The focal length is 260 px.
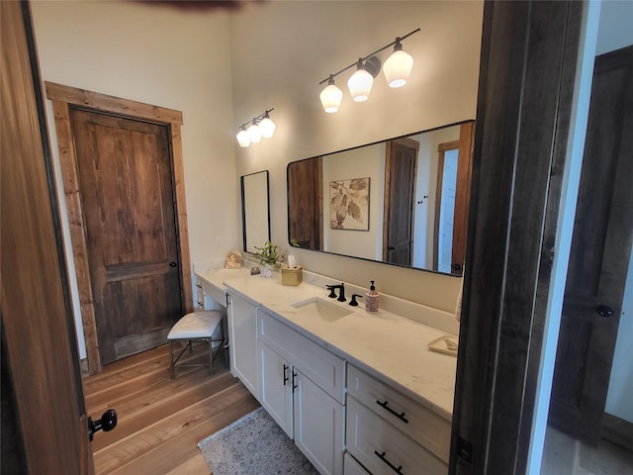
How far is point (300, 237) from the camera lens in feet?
7.27

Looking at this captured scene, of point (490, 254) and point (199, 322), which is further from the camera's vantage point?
point (199, 322)

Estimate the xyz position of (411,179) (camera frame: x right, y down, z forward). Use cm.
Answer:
(52, -32, 143)

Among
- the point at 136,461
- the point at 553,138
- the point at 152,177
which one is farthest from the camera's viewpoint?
the point at 152,177

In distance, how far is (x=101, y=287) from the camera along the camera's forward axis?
2.41 metres

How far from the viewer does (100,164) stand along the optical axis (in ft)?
7.56

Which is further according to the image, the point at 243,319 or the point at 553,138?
the point at 243,319

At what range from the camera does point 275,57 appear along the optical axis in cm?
222

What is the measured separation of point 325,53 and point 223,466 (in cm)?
265

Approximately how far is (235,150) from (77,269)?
6.01 ft

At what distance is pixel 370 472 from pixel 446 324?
716mm

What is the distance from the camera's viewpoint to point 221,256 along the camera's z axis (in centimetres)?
300

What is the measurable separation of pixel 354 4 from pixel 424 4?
0.50 metres

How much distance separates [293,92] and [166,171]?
152cm

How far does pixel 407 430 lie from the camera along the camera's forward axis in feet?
3.02

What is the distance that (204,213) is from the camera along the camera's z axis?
2.85m

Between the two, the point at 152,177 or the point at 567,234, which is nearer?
the point at 567,234

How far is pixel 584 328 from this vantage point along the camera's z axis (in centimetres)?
69

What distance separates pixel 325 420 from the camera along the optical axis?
1262 millimetres

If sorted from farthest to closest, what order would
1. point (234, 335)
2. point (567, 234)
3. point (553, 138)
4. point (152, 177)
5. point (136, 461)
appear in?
point (152, 177) > point (234, 335) > point (136, 461) > point (567, 234) > point (553, 138)

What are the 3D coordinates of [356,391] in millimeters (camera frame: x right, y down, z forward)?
(168, 645, 1097)

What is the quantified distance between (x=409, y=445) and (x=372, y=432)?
0.17 m

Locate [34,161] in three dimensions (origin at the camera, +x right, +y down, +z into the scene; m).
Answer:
(-0.43, -0.12, 0.40)
